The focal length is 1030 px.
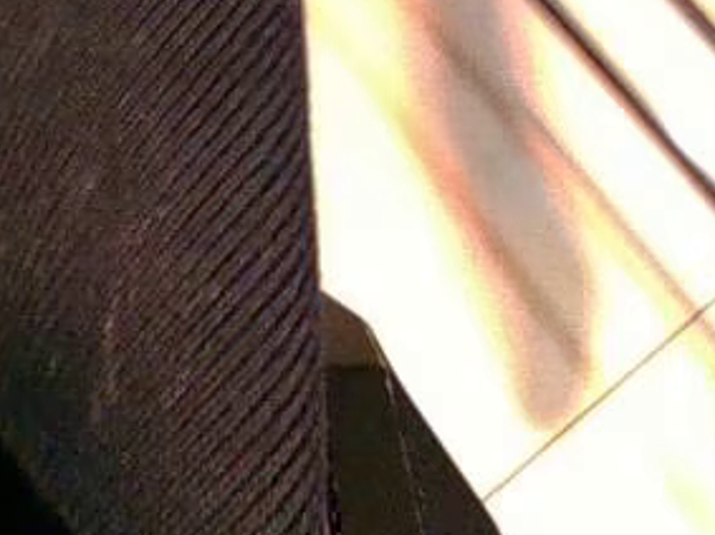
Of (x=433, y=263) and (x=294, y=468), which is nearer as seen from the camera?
(x=294, y=468)

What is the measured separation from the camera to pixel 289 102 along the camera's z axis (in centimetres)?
7.0

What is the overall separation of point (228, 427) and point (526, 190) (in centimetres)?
92.3

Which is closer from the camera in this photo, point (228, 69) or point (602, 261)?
point (228, 69)

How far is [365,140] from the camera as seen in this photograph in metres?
0.936

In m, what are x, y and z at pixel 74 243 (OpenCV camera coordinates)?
(-0.019, -0.002, 0.067)

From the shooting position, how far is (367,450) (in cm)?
7.6

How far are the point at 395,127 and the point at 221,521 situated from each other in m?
0.895

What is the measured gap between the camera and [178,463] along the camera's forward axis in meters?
0.065

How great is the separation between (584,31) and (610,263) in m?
0.212

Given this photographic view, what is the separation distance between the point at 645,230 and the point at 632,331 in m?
0.098

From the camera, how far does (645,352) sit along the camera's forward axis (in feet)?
3.176

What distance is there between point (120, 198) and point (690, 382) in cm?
96.2

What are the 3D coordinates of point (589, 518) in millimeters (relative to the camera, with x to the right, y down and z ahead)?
(188, 207, 914)

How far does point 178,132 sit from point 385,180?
0.869 meters

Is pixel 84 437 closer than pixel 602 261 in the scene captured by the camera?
Yes

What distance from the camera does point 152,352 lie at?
2.56 inches

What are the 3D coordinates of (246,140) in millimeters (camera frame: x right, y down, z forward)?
(-7, -9, 67)

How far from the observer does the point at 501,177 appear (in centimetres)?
96.6

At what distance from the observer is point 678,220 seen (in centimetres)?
101.1

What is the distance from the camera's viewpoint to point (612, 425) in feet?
3.087
